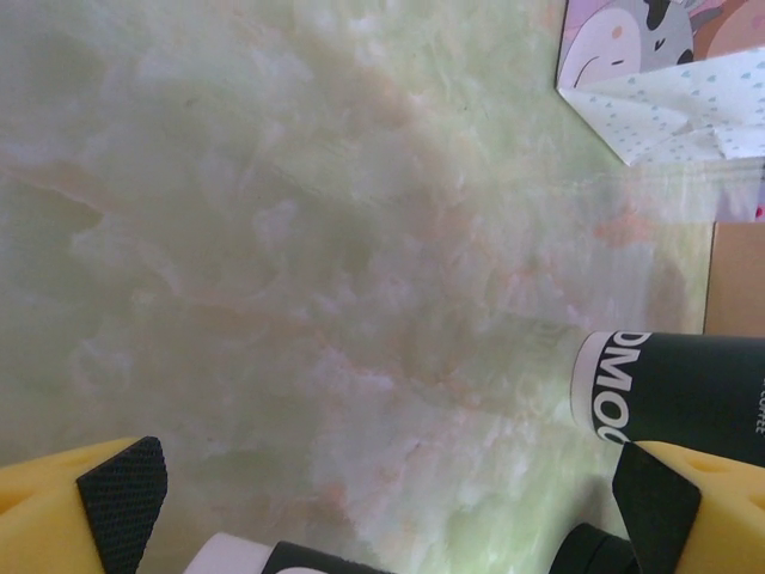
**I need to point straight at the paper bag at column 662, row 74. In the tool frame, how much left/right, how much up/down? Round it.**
Right by 0.12m; up by 0.05m

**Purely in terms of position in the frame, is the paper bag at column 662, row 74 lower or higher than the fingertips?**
Higher

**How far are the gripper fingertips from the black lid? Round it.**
0.24m

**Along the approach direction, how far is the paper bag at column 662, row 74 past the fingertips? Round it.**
0.15m

